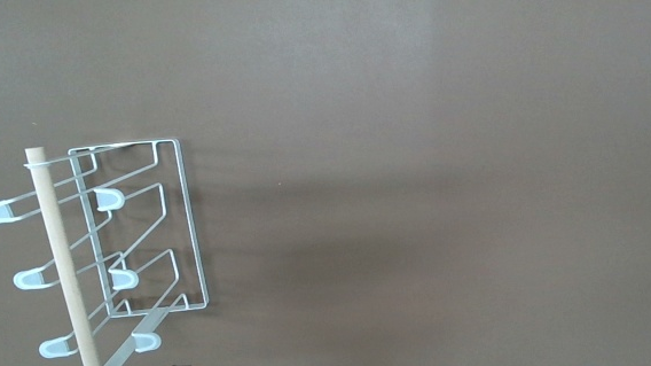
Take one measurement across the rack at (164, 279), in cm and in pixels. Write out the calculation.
Physical size: about 20.4 cm
Opposite edges: (14, 282), (197, 248)
Apparent size = sqrt((197 - 14)^2 + (282 - 248)^2) = 186 px
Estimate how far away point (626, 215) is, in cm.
60.1
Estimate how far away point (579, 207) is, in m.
0.595
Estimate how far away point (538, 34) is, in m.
0.536
